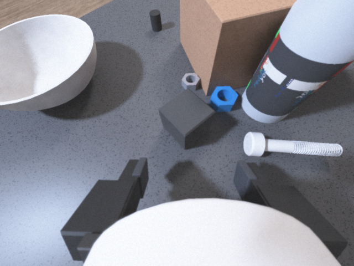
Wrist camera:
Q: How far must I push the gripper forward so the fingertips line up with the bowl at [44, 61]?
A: 13 cm
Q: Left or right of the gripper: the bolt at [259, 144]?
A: right
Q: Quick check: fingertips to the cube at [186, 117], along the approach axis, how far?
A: 3 cm
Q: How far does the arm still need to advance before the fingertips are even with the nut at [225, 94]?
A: 8 cm
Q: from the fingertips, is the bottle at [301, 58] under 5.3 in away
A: yes
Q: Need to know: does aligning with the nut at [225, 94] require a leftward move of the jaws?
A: no
